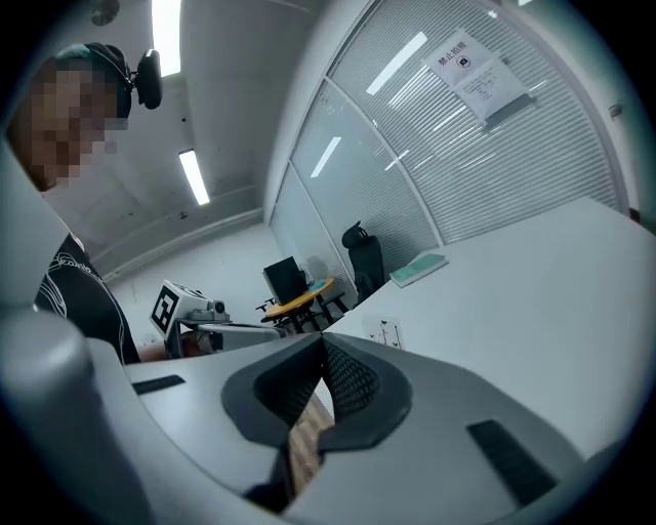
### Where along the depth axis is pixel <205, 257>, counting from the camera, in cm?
325.3 cm, roughly.

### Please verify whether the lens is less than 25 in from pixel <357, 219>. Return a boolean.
false

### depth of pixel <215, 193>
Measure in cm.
About 311.7 cm from the camera.

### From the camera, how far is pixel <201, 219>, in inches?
The depth is 122.3 in.

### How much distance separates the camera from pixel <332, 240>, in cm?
About 190.5 cm from the camera.

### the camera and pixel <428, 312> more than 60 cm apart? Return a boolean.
false

